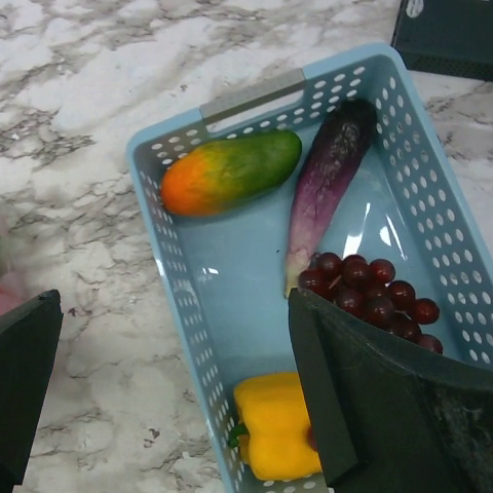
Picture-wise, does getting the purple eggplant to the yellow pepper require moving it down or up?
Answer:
down
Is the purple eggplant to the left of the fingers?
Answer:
no
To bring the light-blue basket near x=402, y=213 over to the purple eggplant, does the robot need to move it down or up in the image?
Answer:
up
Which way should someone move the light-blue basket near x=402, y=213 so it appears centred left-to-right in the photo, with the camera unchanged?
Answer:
left
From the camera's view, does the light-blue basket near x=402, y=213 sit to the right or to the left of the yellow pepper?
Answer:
right
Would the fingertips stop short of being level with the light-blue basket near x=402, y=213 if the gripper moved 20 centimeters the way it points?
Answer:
no
